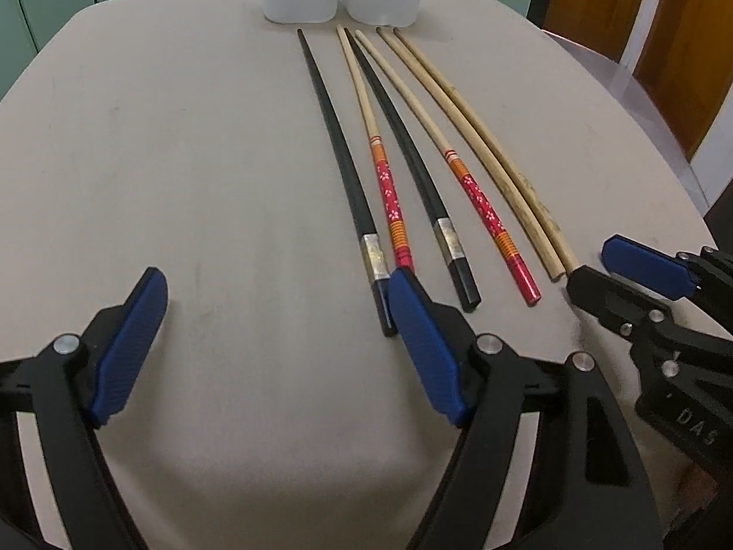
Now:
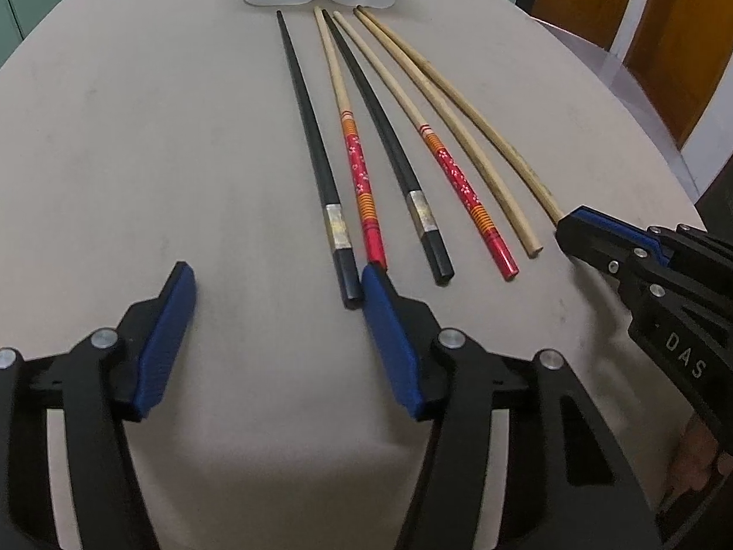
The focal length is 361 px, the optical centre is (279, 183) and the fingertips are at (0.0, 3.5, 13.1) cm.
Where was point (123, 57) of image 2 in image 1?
[146, 75]
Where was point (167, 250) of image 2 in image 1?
[198, 275]
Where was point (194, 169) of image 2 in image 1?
[223, 193]
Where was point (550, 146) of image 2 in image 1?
[569, 169]
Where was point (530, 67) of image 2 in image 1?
[548, 88]
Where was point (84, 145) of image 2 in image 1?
[108, 164]
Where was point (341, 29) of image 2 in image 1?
[364, 50]
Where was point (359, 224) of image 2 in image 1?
[392, 252]
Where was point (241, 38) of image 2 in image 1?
[263, 56]
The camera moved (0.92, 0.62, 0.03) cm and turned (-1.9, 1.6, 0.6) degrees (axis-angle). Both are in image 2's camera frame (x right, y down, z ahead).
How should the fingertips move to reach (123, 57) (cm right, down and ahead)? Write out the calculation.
Match in image 1: (146, 75)
Lens distortion: too large to triangulate
Depth ~ 23.4 cm
Right of the camera ~ -11.3 cm
Down from the camera ~ -9.1 cm
From the fingertips = (right, down, depth) - fingertips = (-11.3, -9.1, 23.4) - (0.0, 3.5, 13.1) = (-11.3, -12.6, 10.3) cm
Would closing now pinch that exact spot? no
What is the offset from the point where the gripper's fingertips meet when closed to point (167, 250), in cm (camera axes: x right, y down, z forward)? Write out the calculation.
Match in image 1: (198, 275)
Lens distortion: too large to triangulate
Depth ~ 13.3 cm
Right of the camera ~ -4.3 cm
Down from the camera ~ 2.6 cm
From the fingertips = (right, down, depth) - fingertips = (-4.3, 2.6, 13.3) - (0.0, 3.5, 13.1) = (-4.3, -0.9, 0.2) cm
Would closing now pinch that exact spot? maybe
